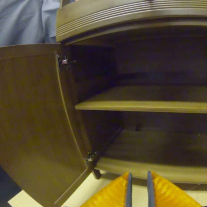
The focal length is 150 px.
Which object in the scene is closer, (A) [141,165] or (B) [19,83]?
(B) [19,83]

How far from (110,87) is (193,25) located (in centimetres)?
47.3

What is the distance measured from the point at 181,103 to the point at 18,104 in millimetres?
382

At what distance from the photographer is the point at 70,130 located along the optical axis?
438 mm

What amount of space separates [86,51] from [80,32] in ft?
0.483

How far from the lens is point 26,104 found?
30.8cm

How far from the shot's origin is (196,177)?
32.3 centimetres

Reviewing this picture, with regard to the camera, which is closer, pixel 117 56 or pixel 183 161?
pixel 183 161

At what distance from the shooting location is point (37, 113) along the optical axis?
13.14 inches

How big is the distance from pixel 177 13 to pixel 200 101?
9.67 inches

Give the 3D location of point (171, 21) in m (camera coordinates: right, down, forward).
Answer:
(0.131, -0.207, 0.237)

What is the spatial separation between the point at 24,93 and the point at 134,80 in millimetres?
518

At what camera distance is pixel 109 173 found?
0.561m

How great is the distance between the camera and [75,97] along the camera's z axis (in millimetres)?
458

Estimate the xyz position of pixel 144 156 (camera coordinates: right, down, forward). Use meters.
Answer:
(0.159, 0.241, 0.513)

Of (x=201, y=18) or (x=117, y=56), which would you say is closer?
(x=201, y=18)

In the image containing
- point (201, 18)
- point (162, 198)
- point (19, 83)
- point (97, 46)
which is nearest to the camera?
point (162, 198)

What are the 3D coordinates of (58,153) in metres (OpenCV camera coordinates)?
(-0.140, 0.160, 0.384)

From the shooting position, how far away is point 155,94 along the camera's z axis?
40.8 centimetres

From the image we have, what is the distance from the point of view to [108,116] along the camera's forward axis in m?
0.644

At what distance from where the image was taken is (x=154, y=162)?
0.466 metres

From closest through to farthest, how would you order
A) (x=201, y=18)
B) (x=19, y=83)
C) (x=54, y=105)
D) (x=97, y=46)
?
(x=201, y=18) < (x=19, y=83) < (x=54, y=105) < (x=97, y=46)

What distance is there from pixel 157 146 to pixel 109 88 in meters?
0.362
